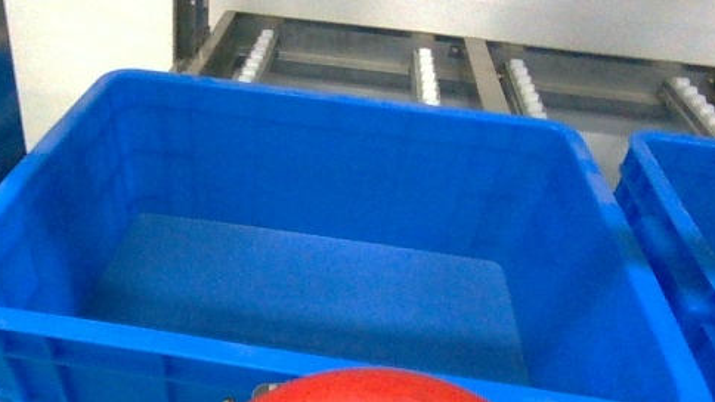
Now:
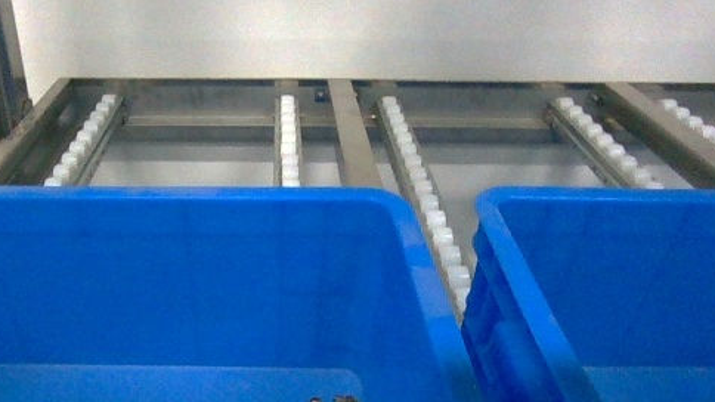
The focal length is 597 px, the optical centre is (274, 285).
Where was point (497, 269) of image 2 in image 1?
[642, 184]
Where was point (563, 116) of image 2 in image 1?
[677, 94]
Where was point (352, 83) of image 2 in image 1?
[485, 43]
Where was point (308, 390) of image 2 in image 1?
[463, 271]
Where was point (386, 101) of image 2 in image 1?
[514, 63]
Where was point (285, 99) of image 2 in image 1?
[423, 51]
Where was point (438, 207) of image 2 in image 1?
hidden
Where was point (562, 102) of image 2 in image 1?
[678, 82]
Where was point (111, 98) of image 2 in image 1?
[269, 33]
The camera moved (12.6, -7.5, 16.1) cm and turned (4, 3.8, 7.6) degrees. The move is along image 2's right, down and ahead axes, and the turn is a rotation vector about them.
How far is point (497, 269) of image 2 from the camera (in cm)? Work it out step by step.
Match in image 1: (642, 184)
Lens distortion: small
With the camera's turn undone = (642, 184) rotated by (-4, -3.8, -7.6) degrees = (573, 186)
Disparity in y = 186 − 269 = -83 px
Pixels from centre = 186 − 285 = -99 px
Depth = (focal length × move down − pixels from centre × move ahead) ÷ disparity = (597 × (-7.5) − (-99) × 16.1) ÷ (-83) = (-4477.5 − (-1593.9)) ÷ (-83) = -2883.6 ÷ (-83) = 34.7 cm
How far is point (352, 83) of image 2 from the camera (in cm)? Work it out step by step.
Match in image 1: (485, 43)
Lens distortion: small
With the camera's turn undone = (485, 43) rotated by (-4, -3.8, -7.6) degrees = (407, 72)
Disparity in x = 407 − 352 = 55 px
Pixels from centre = 407 − 274 = 133 px
Depth = (focal length × move right − pixels from centre × move ahead) ÷ disparity = (597 × 12.6 − 133 × 16.1) ÷ 55 = (7522.2 − 2141.3) ÷ 55 = 5380.9 ÷ 55 = 97.8 cm
